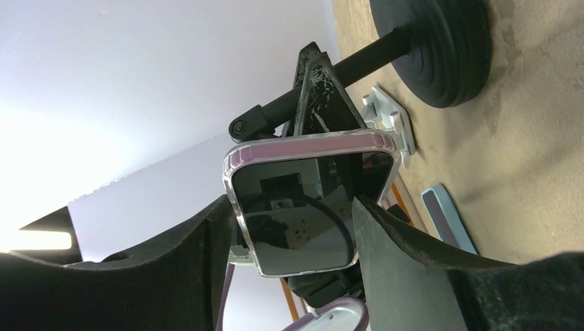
The spot at pixel (231, 25) sits deeper in the scene than the spot at pixel (159, 258), by 0.439 meters.
Of the spot at pixel (39, 170) and the spot at pixel (291, 242), the one sitting further away is the spot at pixel (39, 170).
The segment joining the spot at pixel (276, 41) and the spot at pixel (231, 25) has a length of 0.107 meters.
From the camera's viewpoint, the closer of the spot at pixel (218, 138) and the spot at pixel (276, 41) is the spot at pixel (276, 41).
